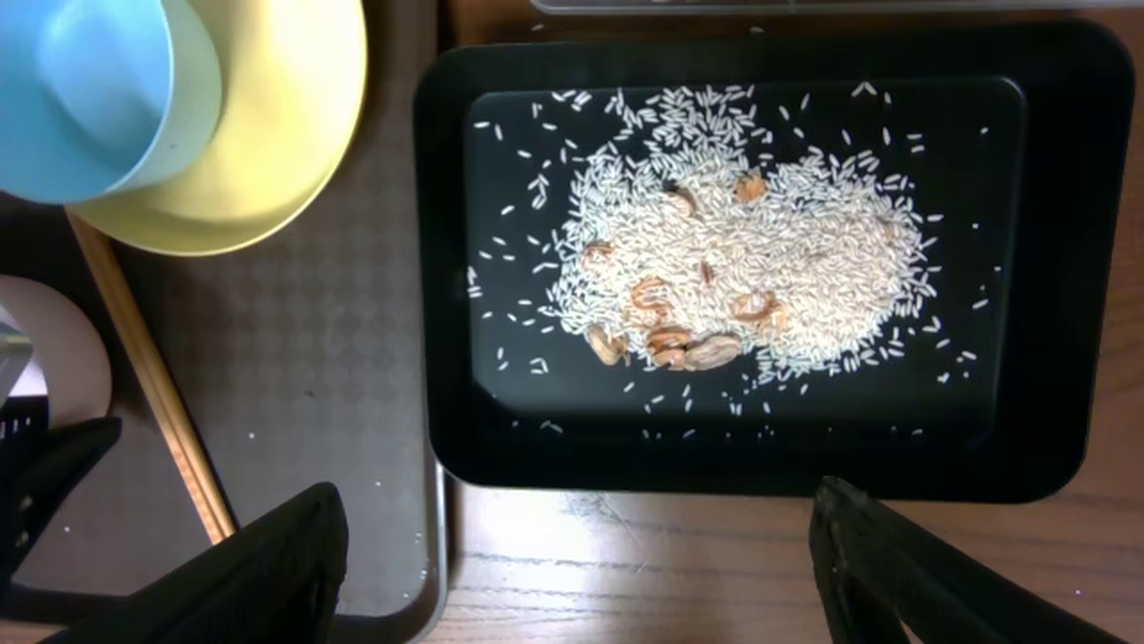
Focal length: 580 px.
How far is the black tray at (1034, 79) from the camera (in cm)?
23.6
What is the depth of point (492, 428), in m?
0.29
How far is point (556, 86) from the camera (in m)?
0.27
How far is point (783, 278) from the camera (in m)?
0.27
